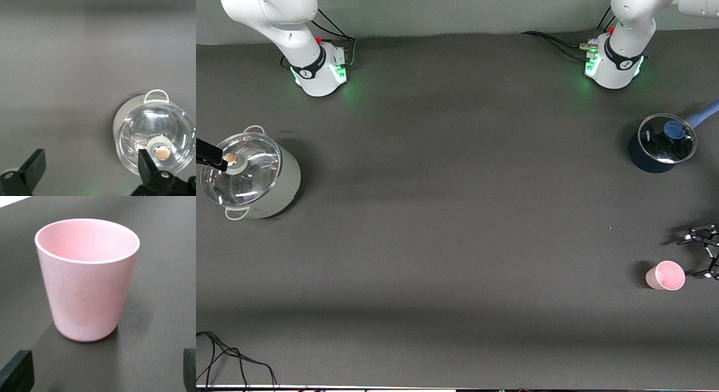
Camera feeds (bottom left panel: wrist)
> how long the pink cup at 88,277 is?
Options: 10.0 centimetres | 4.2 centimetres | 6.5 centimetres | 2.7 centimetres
10.0 centimetres
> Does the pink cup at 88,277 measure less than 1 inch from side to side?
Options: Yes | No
No
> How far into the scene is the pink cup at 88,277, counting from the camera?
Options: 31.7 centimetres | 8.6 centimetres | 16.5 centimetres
16.5 centimetres
